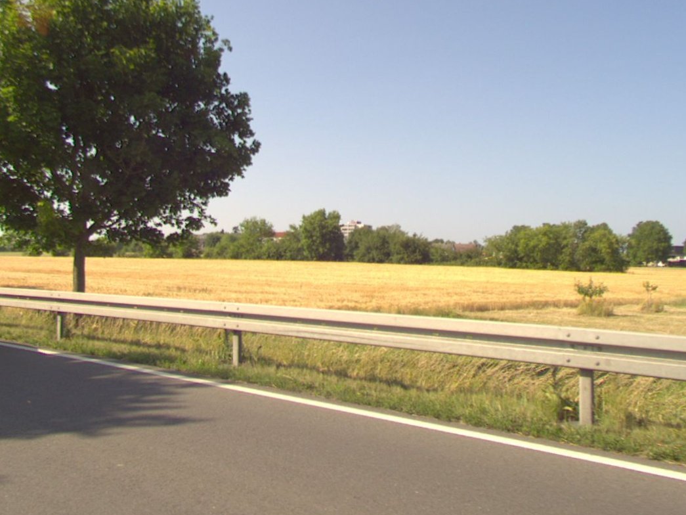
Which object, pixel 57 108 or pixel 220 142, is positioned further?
pixel 220 142

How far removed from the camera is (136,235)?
15.6m

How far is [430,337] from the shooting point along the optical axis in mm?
26129

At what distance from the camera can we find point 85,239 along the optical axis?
15.2 m

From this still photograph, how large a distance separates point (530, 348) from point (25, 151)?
18.3 meters

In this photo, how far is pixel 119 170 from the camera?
13.6 m

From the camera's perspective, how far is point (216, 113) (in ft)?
50.1

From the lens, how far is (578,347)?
82.0 ft

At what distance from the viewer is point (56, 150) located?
12.7 meters

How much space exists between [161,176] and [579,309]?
96.4 ft

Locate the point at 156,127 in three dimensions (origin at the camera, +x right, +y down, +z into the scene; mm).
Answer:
(-4176, -2820, 14374)

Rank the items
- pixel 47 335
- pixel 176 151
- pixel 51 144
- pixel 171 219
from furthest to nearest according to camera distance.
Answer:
1. pixel 171 219
2. pixel 176 151
3. pixel 51 144
4. pixel 47 335

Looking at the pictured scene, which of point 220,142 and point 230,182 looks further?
point 230,182

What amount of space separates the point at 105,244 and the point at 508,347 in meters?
15.3

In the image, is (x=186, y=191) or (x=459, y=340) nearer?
(x=186, y=191)

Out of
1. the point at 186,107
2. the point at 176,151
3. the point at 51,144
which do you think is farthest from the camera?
the point at 186,107

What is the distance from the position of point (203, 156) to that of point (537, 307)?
31.6 meters

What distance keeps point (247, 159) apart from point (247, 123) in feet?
2.82

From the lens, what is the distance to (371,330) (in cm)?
2851

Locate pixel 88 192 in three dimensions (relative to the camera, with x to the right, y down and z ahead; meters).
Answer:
(-5.33, -1.32, 13.40)

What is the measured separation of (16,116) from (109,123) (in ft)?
7.08

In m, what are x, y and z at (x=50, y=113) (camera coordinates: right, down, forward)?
(-5.67, -2.70, 12.35)

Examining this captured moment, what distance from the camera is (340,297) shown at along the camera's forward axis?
40.3m
